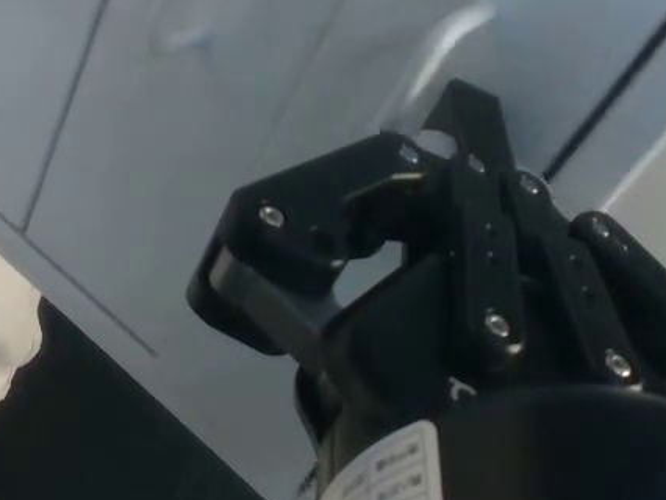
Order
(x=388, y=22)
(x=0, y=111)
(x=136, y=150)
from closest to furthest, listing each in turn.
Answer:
(x=388, y=22) → (x=136, y=150) → (x=0, y=111)

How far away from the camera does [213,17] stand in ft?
0.981

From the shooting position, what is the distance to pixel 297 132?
299 millimetres

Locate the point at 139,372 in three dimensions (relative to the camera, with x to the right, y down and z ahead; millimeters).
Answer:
(-77, 49, 381)

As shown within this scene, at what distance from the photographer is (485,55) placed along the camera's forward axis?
0.257m

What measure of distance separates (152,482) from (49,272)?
0.819 metres

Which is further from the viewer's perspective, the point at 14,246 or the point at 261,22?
the point at 14,246

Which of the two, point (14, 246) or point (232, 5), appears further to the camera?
point (14, 246)

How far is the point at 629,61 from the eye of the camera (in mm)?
237

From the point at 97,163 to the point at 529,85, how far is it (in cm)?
16.9

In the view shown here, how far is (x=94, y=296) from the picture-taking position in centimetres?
37.8

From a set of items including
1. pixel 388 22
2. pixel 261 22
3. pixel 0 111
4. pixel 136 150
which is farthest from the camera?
pixel 0 111

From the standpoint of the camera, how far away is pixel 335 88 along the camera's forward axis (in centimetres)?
28.6

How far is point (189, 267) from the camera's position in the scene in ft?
1.136

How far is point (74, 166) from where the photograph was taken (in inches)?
14.04

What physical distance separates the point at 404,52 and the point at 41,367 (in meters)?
0.845

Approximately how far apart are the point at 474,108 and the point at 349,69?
52mm

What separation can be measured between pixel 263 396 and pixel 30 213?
0.121 meters

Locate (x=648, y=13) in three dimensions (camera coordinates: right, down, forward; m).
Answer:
(0.076, -0.057, 0.231)

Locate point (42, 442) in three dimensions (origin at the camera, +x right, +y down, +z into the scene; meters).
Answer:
(-0.338, 0.225, 1.111)

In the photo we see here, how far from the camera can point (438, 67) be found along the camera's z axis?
0.868 ft

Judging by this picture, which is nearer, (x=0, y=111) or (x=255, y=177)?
(x=255, y=177)

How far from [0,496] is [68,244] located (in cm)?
80.0
